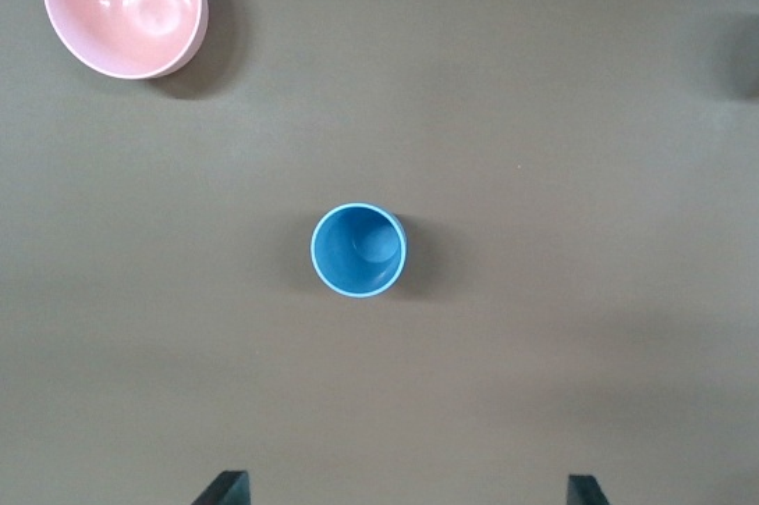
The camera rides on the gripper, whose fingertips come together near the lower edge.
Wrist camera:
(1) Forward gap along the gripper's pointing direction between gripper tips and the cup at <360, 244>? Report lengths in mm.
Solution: 397
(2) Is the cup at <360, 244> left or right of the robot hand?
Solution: left
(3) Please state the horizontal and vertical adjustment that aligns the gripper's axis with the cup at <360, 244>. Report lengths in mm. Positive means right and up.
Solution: [-76, 63]
